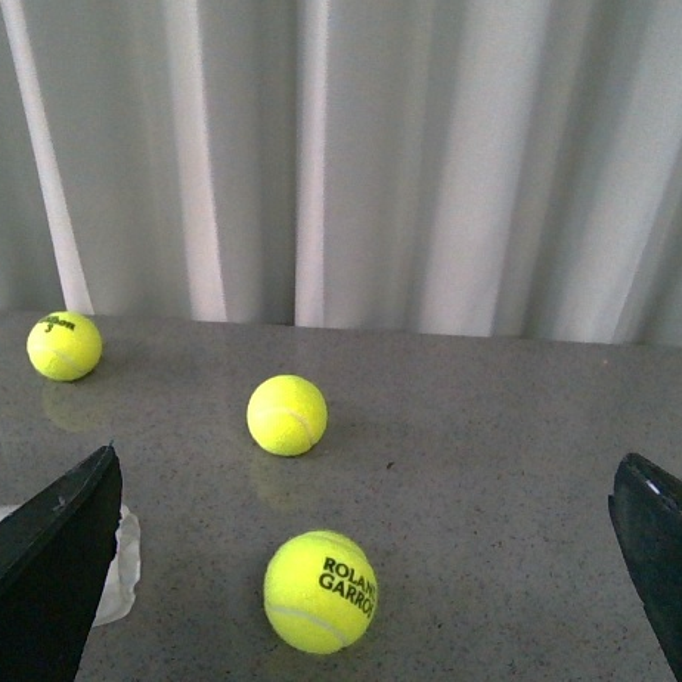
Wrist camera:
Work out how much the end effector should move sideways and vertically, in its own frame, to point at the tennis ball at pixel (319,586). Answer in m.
left by 0.003 m, down by 0.213 m

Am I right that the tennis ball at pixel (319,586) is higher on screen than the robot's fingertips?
no

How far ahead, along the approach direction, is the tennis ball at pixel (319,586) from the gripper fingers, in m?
0.134 m

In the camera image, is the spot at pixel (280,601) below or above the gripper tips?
below

